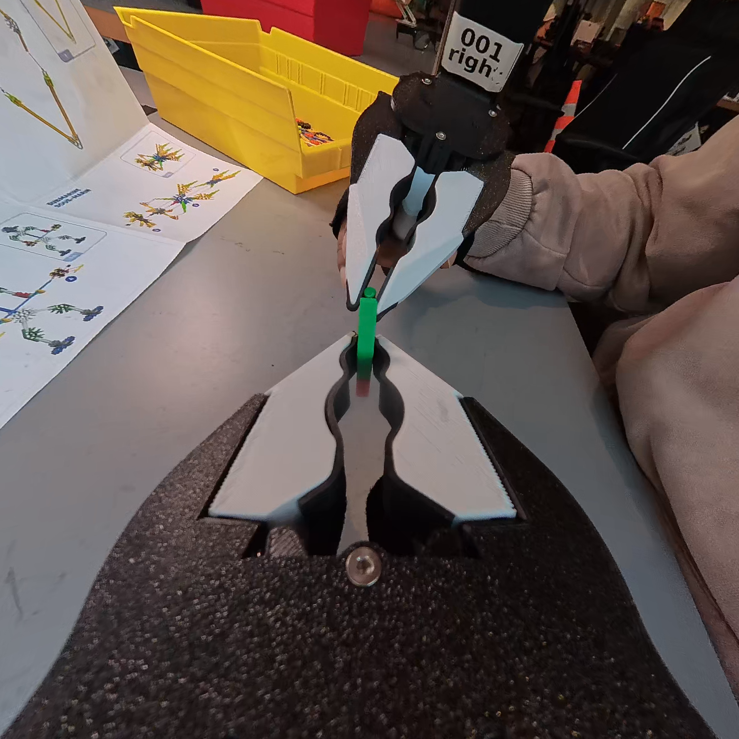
depth from camera for the spot at pixel <458, 216>
=> 16.6 centimetres
how about the spot at pixel <680, 200>, is it farther than 10 centimetres from the camera
(Y/N)
=> Y
I'd like to know the distance between the spot at pixel <680, 200> and the spot at pixel <679, 649>.
=> 31.8 centimetres
